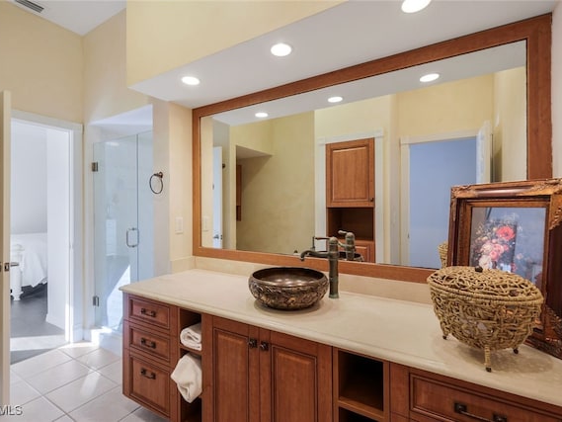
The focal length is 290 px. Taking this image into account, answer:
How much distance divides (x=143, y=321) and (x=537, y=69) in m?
2.35

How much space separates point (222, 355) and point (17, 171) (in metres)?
5.41

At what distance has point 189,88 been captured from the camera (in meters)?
1.90

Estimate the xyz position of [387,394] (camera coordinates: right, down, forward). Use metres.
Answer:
(0.38, 0.65, 1.03)

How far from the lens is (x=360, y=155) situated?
1704mm

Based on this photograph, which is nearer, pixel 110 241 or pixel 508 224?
pixel 508 224

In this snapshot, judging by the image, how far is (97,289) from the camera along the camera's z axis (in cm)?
293

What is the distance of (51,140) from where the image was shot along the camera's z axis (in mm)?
2955

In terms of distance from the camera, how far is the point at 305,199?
1902mm

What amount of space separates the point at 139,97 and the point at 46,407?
8.05 feet

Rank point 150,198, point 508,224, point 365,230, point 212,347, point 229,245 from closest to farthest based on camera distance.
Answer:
point 508,224, point 212,347, point 365,230, point 229,245, point 150,198

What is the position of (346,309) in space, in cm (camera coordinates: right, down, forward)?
(31, 48, 140)

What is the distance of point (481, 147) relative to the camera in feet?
4.59

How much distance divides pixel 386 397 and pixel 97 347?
2.93 m

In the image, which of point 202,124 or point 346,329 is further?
point 202,124

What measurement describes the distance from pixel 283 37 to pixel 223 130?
104cm

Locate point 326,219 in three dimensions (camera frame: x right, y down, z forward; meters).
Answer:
(0.28, 0.06, 1.82)

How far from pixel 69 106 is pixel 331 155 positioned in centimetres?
271

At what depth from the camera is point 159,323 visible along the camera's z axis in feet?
5.32

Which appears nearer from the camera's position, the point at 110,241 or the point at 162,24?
the point at 162,24

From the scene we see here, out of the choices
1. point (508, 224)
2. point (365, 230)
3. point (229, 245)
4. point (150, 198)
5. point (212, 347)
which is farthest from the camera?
point (150, 198)

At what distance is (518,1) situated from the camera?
115 cm

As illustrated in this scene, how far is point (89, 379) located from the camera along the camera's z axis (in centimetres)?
225
